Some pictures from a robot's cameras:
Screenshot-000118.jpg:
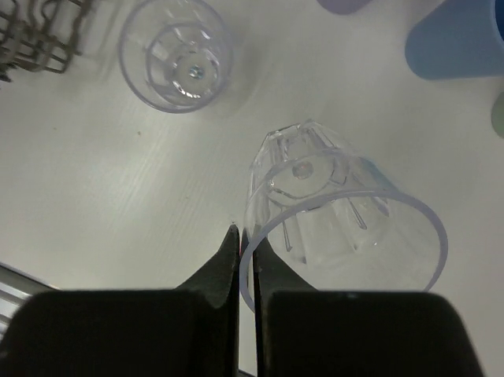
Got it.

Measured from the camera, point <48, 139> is 317 mm away.
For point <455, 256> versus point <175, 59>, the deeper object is point <455, 256>.
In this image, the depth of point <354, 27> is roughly 300 mm.
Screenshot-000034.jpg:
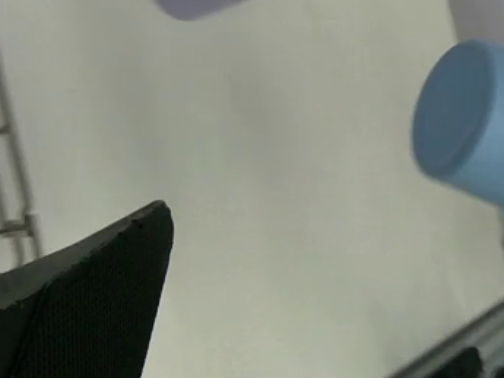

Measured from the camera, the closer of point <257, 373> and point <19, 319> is point <19, 319>.
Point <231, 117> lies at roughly 545 mm from the camera.
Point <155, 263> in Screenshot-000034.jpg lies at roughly 145 mm from the camera.
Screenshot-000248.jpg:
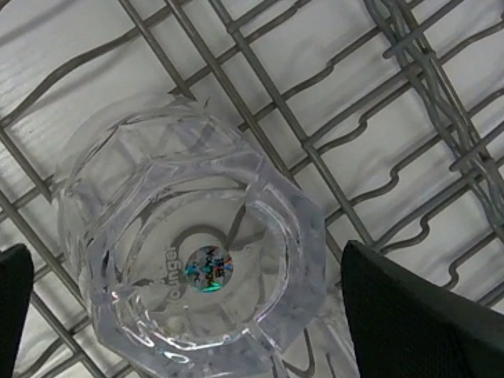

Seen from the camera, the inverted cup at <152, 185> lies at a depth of 132 mm.
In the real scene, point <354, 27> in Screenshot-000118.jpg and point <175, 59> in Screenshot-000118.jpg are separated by 179 mm, point to point.
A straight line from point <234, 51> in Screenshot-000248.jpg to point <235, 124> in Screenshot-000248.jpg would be 30 mm long.
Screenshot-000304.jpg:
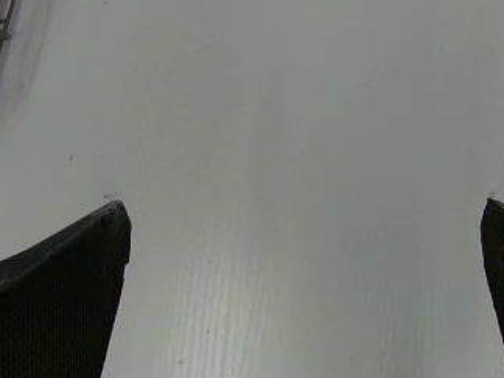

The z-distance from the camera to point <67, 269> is 118 mm.
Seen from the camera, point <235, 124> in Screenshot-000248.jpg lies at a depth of 233 mm.
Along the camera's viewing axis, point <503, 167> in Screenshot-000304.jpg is 400 mm out.
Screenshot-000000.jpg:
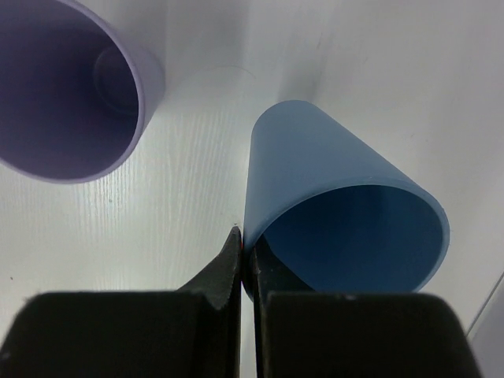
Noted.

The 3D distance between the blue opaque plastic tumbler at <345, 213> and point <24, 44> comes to 204 mm.
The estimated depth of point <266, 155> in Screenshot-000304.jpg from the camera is 450 mm.
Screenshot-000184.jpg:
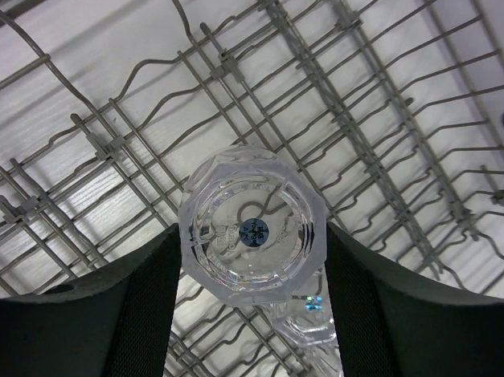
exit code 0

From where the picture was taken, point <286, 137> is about 297 mm away.
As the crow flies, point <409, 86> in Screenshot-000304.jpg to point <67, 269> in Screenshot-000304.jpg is 357 mm.
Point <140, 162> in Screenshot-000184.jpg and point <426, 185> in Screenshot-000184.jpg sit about 288 mm from each other.
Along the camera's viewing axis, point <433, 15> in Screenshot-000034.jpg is 757 mm out.
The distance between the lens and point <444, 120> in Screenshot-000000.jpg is 292 mm.
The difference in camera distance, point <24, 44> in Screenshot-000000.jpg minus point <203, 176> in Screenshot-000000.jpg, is -133 mm.
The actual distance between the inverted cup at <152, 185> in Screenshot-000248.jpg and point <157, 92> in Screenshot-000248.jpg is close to 99 mm.
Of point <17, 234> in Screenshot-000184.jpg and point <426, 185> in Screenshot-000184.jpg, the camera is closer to point <17, 234> in Screenshot-000184.jpg.
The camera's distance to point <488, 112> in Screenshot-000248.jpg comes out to 264 mm.
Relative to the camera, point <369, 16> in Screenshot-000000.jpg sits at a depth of 251 mm.
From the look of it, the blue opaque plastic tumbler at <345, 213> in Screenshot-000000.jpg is 191 mm from the camera.
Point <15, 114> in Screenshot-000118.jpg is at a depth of 311 mm.
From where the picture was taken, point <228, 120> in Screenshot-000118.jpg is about 317 mm away.
